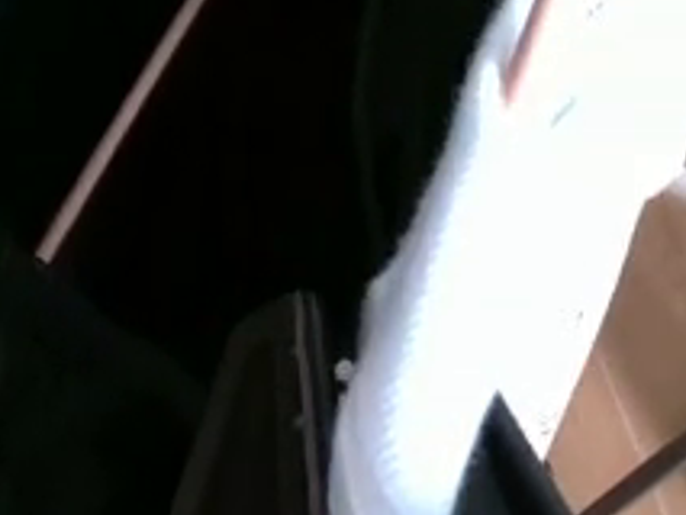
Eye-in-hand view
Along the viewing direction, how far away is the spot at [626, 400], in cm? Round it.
The camera is 116cm from the spot at [626, 400].

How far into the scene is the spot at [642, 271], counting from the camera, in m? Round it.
1.24m.

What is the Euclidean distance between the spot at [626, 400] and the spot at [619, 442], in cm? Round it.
Approximately 5cm.

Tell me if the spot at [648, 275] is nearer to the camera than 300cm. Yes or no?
Yes

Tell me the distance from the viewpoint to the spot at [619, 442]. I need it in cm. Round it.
Looks like 114cm.

